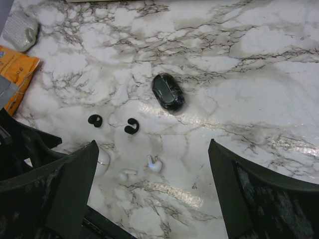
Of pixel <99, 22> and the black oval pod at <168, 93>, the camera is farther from pixel <99, 22>.
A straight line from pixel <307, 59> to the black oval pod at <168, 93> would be 18.4cm long.
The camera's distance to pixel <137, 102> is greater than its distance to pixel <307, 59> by 9.4cm.
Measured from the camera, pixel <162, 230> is 28.2cm away.
